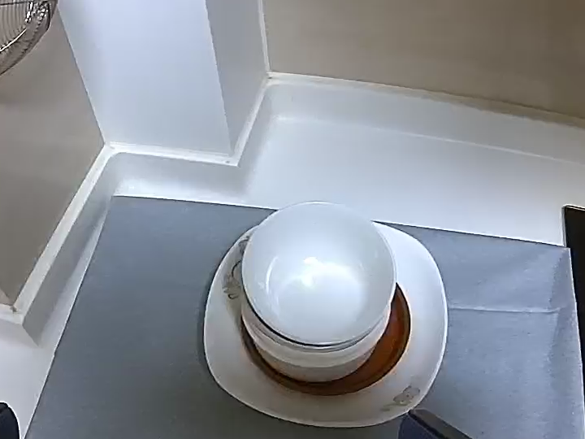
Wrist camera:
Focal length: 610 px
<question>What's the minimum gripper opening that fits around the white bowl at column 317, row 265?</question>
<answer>Somewhere near 12 centimetres.</answer>
